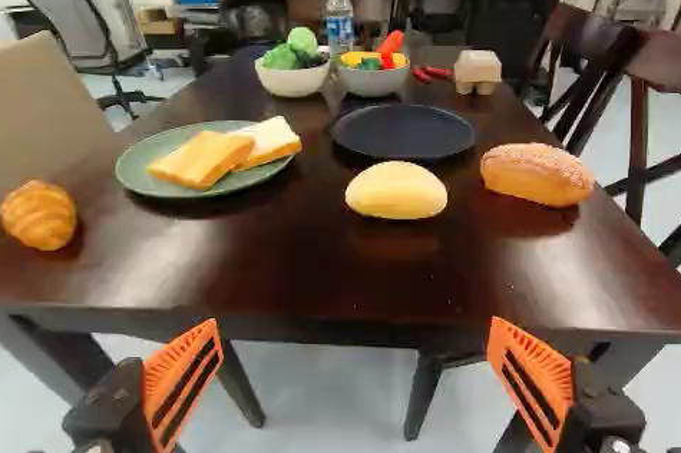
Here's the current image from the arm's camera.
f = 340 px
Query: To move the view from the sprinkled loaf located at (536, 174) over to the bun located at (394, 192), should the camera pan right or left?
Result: left
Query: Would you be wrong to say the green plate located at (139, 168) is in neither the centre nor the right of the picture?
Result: no
